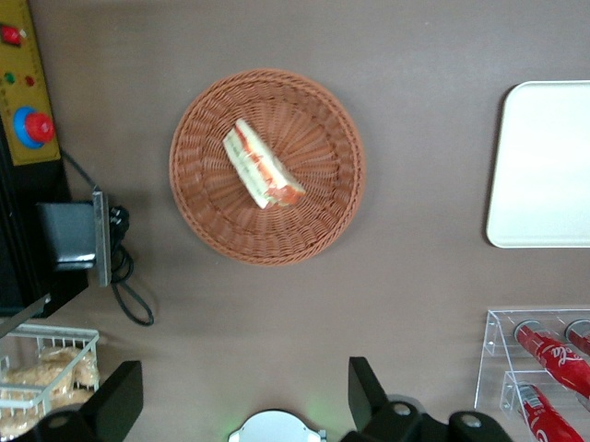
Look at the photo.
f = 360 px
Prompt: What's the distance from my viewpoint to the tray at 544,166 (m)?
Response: about 0.571 meters

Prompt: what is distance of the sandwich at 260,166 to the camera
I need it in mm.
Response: about 510 millimeters

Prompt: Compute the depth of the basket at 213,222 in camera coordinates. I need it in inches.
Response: about 23.1 inches

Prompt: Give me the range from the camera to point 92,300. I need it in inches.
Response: about 25.5 inches

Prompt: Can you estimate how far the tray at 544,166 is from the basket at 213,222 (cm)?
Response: about 54.3 centimeters

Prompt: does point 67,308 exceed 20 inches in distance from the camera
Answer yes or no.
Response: yes

